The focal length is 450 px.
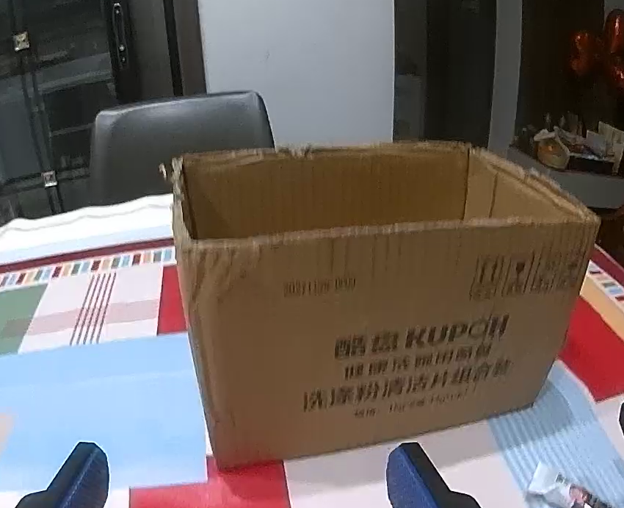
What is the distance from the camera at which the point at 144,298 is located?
0.41 m

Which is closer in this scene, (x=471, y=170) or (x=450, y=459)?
(x=450, y=459)

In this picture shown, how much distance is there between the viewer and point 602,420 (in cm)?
28.2

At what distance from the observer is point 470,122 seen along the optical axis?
2913 mm

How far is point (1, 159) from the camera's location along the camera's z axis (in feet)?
4.28

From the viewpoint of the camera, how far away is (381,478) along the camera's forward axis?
0.25 m

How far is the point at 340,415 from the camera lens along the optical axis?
0.24 meters

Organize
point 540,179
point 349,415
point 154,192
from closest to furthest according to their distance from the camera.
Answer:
point 349,415, point 540,179, point 154,192

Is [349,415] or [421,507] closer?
[421,507]

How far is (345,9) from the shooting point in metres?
1.25

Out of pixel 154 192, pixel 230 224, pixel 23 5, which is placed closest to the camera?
pixel 230 224

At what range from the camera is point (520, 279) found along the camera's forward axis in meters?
0.22

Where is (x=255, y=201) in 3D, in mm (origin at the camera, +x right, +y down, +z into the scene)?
(-40, -38, 322)

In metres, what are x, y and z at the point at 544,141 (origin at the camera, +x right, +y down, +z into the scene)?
(1.230, -0.628, 2.118)

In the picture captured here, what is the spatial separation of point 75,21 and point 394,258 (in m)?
1.44

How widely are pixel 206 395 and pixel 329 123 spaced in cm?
129.7

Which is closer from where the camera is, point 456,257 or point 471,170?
point 456,257

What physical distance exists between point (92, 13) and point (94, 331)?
1257mm

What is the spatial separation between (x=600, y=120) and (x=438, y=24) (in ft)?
4.62

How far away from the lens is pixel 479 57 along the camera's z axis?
8.692 ft

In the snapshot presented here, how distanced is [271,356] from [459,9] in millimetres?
3295

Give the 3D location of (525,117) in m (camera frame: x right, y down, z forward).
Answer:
(1.251, -0.827, 2.346)

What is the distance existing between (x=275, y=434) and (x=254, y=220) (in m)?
0.16
